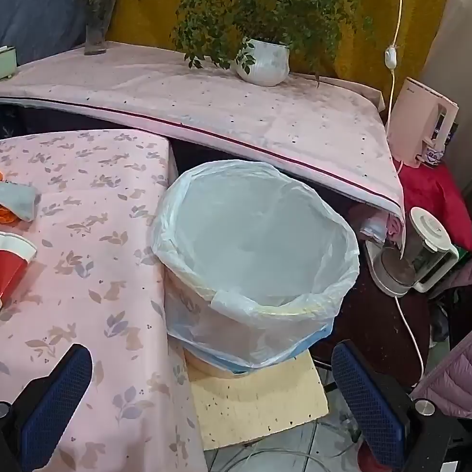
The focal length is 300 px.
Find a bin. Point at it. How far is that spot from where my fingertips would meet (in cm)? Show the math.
Where the fingertips would meet: at (216, 346), depth ~ 12.9 cm
Bin: at (260, 254), depth ~ 51.6 cm
Forward = object depth - fingertip depth = 51.6 - 12.9 = 38.7 cm
Right of the fingertips ~ 8.0 cm
Down from the fingertips ~ -5.4 cm
Total distance = sqrt(forward**2 + right**2 + down**2) = sqrt(38.7**2 + 8.0**2 + (-5.4)**2) = 39.9 cm
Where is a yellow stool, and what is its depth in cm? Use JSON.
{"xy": [255, 403], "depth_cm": 45.8}
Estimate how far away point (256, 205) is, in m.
0.463
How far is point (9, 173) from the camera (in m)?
0.400
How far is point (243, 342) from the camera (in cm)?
30.7
